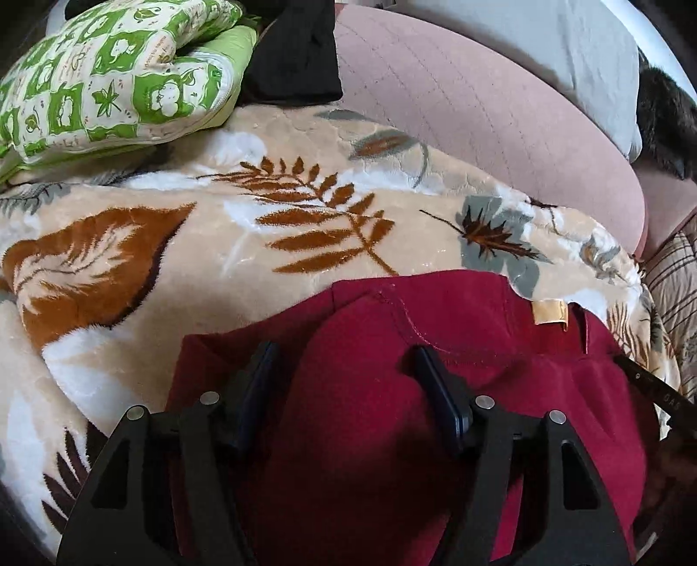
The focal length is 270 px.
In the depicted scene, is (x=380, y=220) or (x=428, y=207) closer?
(x=380, y=220)

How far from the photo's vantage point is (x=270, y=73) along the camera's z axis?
18.3 cm

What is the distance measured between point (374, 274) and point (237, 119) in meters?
0.200

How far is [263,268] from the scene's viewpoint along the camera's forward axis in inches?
4.96

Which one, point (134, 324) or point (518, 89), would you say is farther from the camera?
point (518, 89)

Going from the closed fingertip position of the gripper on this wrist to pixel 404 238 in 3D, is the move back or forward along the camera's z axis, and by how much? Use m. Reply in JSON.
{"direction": "forward", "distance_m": 0.030}

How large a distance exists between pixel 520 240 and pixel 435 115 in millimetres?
151

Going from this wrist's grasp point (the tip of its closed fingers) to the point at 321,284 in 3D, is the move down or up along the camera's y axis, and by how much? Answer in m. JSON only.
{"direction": "up", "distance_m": 0.035}

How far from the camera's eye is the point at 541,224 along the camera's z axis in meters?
0.235

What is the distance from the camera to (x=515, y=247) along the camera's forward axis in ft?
0.681

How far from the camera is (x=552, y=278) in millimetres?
178

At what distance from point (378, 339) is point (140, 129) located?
0.195 metres

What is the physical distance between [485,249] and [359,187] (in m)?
0.111

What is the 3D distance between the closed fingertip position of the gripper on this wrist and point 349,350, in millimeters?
34

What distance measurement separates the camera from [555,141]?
215 millimetres

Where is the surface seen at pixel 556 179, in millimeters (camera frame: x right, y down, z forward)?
(259, -130, 234)

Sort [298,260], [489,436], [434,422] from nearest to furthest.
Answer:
1. [489,436]
2. [434,422]
3. [298,260]

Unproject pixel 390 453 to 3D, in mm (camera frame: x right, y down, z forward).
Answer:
(15, 55, 74)

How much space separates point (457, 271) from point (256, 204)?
0.405ft

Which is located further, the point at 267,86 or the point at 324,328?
the point at 267,86

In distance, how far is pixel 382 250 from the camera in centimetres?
14.8

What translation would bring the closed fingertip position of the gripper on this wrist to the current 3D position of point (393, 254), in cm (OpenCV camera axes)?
(2.7, -5.2, 1.7)

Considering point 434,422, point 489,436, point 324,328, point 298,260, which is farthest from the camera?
point 298,260

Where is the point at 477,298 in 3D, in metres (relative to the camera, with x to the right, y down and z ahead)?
(0.074, 0.008, 0.136)

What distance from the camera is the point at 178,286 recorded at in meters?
0.111

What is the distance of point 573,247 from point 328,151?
1.034 ft

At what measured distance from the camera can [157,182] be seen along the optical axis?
151 millimetres
